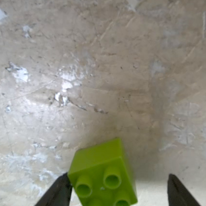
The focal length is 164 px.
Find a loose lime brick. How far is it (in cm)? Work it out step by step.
Position in the image: (103, 178)
Endpoints: (73, 189), (130, 171)
Apparent span = √((130 − 73)² + (189 − 171)²) = 60 px
Physical span ≈ 3.1 cm
Depth = focal length × physical span / apparent span = 164 × 3.1 / 60 = 8.5 cm
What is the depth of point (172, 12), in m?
0.09
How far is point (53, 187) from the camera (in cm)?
8.1
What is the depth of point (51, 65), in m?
0.09
